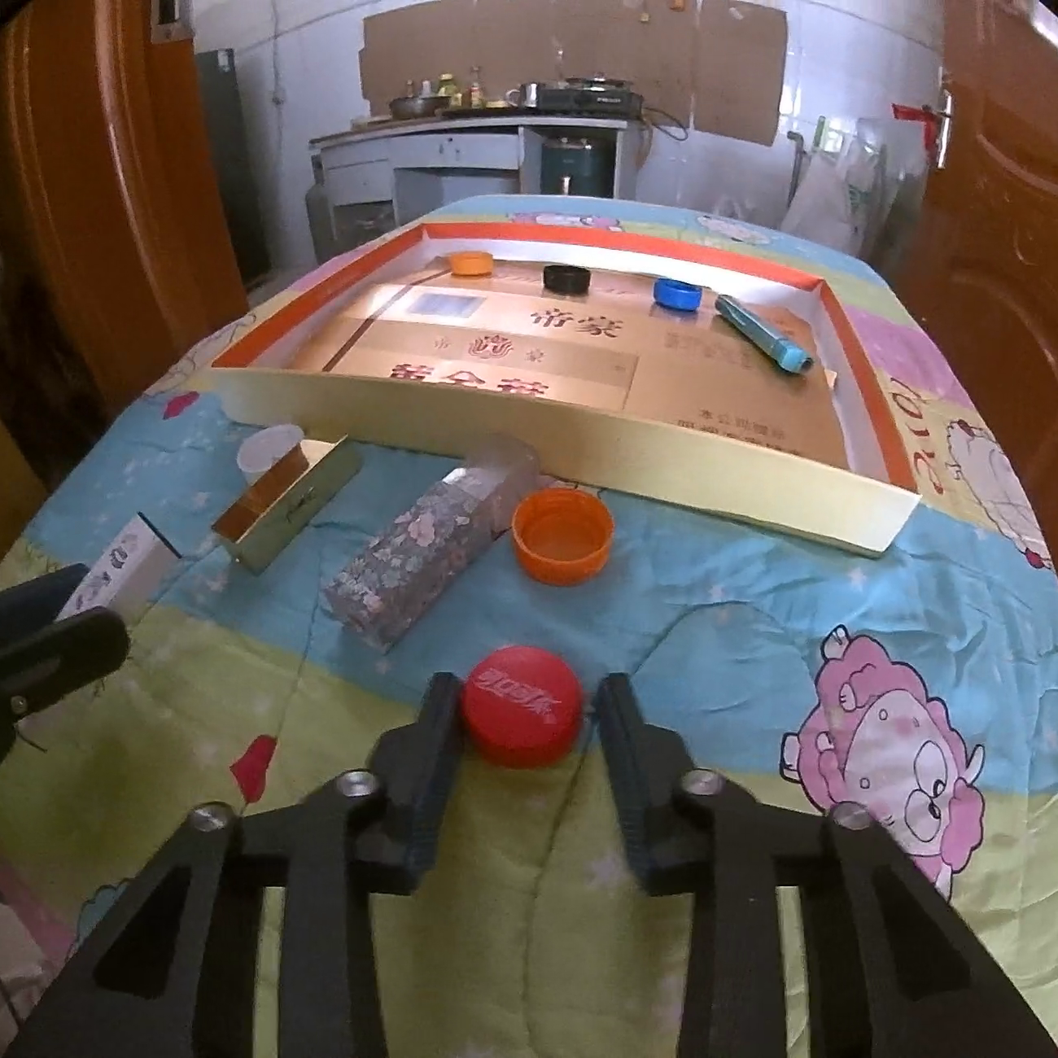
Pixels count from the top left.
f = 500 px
**How far is the blue cap at 676,295 from me, looking through this camera in cm?**
It's 25.9 centimetres away.

**width of the orange cap at 564,531 in cm?**
Probably around 3.0 centimetres.

**How far away from the viewer does the orange cap at 564,531 sit in cm?**
Close to 15.7 centimetres.

